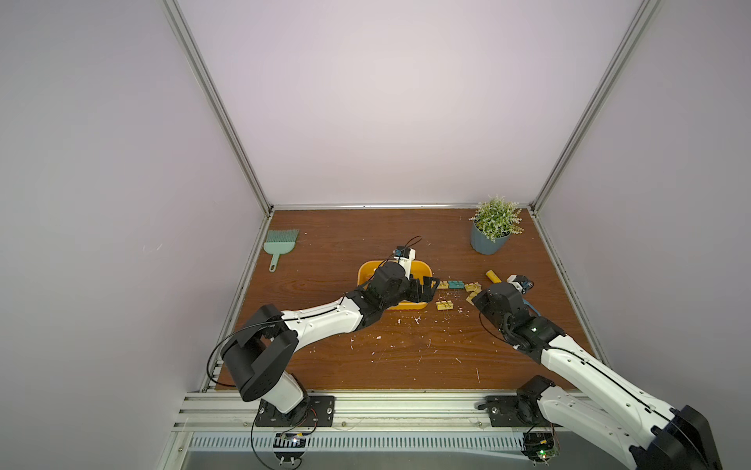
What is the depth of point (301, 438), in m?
0.726
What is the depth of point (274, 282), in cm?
102.3
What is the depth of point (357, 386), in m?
0.789
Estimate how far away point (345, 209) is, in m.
1.243
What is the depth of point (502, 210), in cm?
96.1
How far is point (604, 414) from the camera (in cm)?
52.9
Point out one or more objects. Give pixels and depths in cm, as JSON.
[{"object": "potted green plant", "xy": [496, 217], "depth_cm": 96.1}, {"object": "aluminium front rail", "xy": [408, 410], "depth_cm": 76.2}, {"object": "green plastic dustpan brush", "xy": [278, 243], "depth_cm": 112.2}]
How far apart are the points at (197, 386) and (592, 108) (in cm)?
148.9
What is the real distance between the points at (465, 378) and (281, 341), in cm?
57.9
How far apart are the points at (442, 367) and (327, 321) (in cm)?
45.6
